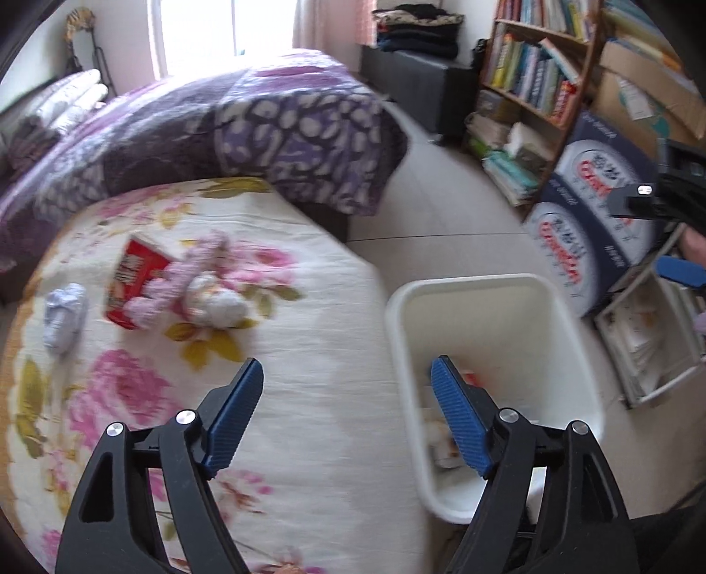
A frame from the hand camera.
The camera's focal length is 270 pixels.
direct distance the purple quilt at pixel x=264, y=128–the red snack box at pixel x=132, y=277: 31.1 cm
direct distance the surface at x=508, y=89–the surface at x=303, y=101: 84.5 cm
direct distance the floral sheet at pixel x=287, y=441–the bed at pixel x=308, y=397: 3.8 cm
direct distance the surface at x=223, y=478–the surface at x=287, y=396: 8.5 cm
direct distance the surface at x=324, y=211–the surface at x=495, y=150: 72.2 cm
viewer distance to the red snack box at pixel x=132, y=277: 19.1 cm
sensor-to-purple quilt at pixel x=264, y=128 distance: 36.5 cm
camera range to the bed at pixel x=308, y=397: 19.3 cm
